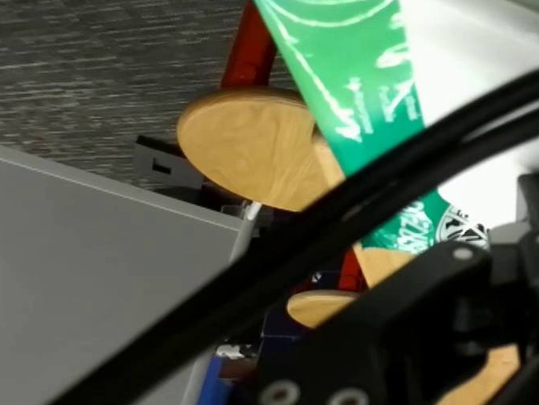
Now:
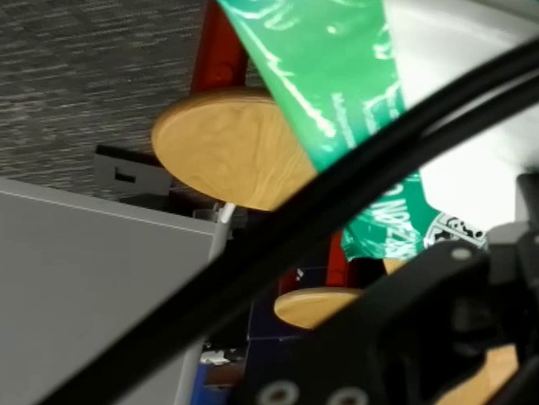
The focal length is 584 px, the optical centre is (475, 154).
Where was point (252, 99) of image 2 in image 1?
[272, 98]
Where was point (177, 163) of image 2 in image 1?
[199, 156]
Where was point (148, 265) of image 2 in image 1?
[175, 255]
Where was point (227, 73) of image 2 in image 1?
[251, 73]
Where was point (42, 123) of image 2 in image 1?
[90, 111]
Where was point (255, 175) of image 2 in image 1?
[272, 173]
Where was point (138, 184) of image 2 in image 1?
[174, 176]
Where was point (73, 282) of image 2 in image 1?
[103, 265]
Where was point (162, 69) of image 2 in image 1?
[203, 67]
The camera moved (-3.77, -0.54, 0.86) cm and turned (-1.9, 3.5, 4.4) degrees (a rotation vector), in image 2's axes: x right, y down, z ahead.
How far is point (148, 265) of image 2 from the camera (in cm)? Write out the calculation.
In image 1: (175, 255)
Lens distortion: small
Corrected for the turn = (175, 255) rotated by (1.9, -3.5, -4.4) degrees = (139, 263)
Parallax in x = 139 - 148 = -9 px, too small to triangulate
Estimated depth: about 201.5 cm
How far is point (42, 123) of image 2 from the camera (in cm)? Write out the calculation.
In image 1: (90, 111)
Lens distortion: small
Corrected for the turn = (90, 111) rotated by (1.9, -3.5, -4.4) degrees = (33, 122)
Parallax in x = 33 - 42 = -9 px, too small to triangulate
Estimated depth: about 180.8 cm
